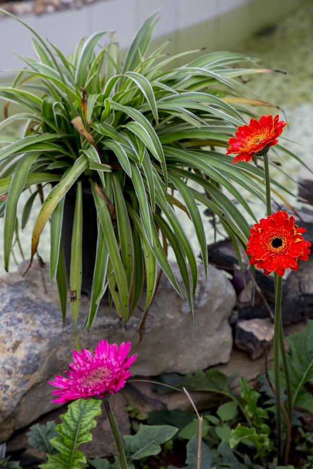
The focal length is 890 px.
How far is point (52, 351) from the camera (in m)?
1.343
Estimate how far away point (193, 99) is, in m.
1.326
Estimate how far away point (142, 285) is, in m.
1.334
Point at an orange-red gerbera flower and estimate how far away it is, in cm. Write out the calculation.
Pixel: (255, 137)
Endpoints: (226, 154), (283, 120)
Apparent size = sqrt((283 - 226)^2 + (154 - 120)^2) = 66 px
Actual size: about 8.0 cm
Depth = focal length * actual size / apparent size = 890 * 8.0 / 66 = 107.9 cm
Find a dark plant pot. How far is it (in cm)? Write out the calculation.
Pixel: (86, 235)
Endpoints: (82, 188), (85, 293)
Apparent size = sqrt((85 - 82)^2 + (293 - 188)^2) = 105 px
Actual size: about 16.4 cm
Depth = focal length * actual size / apparent size = 890 * 16.4 / 105 = 139.0 cm
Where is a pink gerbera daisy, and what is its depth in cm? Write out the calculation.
Pixel: (94, 373)
Endpoints: (51, 401), (136, 355)
Apparent size = sqrt((136 - 51)^2 + (401 - 355)^2) = 97 px
Actual size: about 10.9 cm
Depth = focal length * actual size / apparent size = 890 * 10.9 / 97 = 100.0 cm
